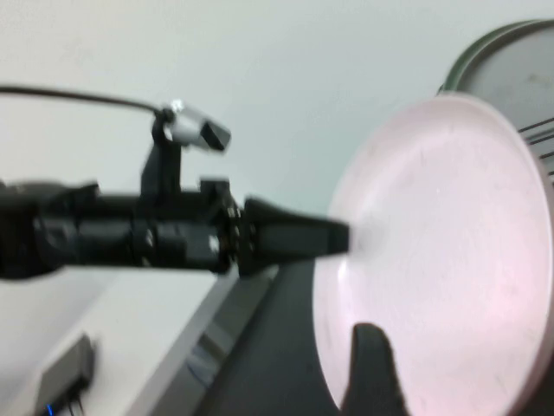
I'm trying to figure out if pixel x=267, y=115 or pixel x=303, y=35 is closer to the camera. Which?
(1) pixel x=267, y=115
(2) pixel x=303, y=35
(2) pixel x=303, y=35
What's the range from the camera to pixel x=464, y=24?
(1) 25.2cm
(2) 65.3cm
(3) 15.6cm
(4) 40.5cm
(2) 65.3cm
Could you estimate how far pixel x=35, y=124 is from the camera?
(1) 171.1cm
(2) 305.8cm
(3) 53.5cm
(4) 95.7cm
(4) 95.7cm
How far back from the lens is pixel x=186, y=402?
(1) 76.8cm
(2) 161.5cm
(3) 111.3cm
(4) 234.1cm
(1) 76.8cm
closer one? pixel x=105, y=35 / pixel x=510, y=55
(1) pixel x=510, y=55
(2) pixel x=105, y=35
(1) pixel x=510, y=55
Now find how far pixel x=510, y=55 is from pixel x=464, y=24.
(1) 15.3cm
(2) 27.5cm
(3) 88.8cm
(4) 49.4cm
(1) 15.3cm
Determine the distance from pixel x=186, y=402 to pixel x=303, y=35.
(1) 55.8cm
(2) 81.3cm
(1) 55.8cm
